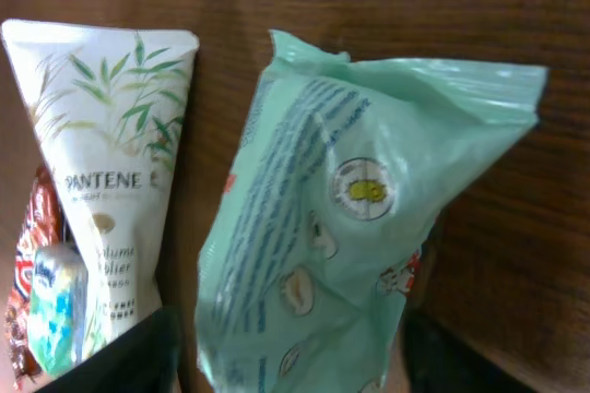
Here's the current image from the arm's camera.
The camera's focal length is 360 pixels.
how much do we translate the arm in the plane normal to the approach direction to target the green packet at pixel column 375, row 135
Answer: right by 0.017 m, then up by 0.053 m
